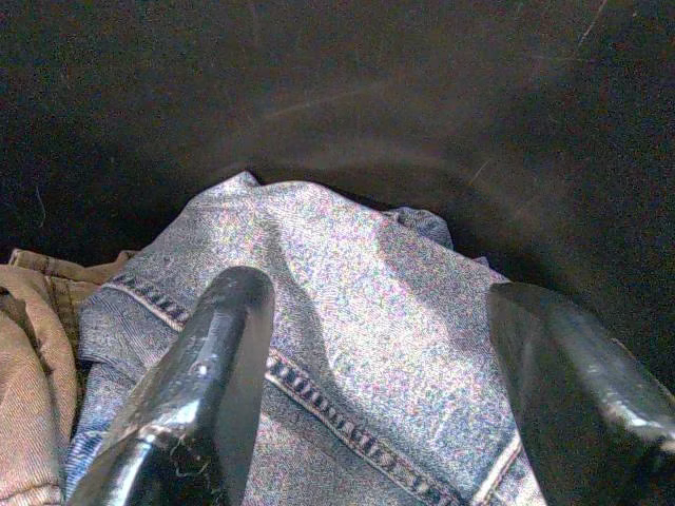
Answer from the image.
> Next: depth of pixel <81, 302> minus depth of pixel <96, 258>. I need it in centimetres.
-3.9cm
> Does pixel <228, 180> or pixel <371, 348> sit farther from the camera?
Pixel <228, 180>
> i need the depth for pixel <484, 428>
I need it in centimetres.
16.8cm
